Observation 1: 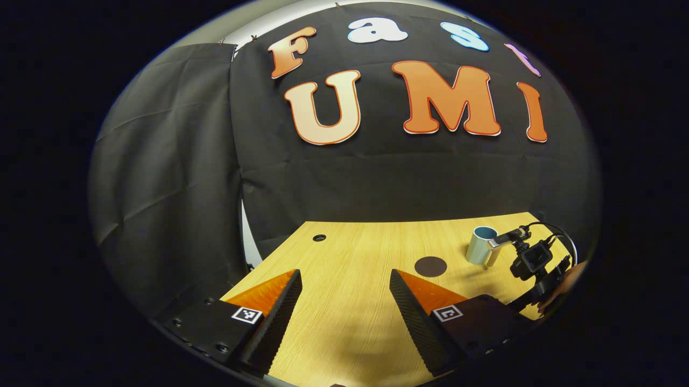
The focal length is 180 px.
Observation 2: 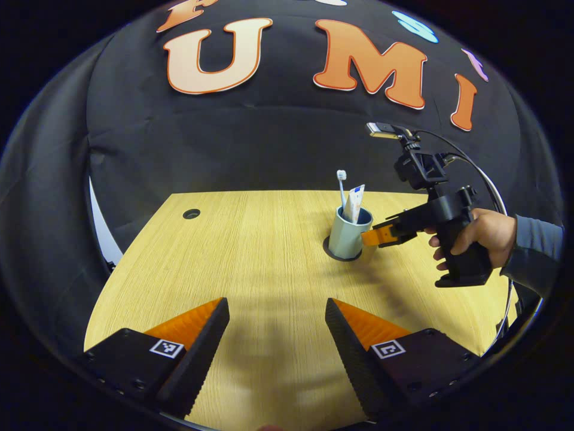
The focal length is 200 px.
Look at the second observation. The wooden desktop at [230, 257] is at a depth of 400 millimetres.
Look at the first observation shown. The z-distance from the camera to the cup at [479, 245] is 324 millimetres.
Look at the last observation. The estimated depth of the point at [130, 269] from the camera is 333 millimetres.
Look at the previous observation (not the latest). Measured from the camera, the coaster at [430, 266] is 375 millimetres away.
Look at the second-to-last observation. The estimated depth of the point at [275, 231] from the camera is 811 millimetres.
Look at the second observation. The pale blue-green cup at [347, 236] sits 368 millimetres from the camera.
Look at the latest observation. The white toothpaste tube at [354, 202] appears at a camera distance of 340 millimetres.
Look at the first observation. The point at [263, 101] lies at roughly 614 millimetres from the camera.
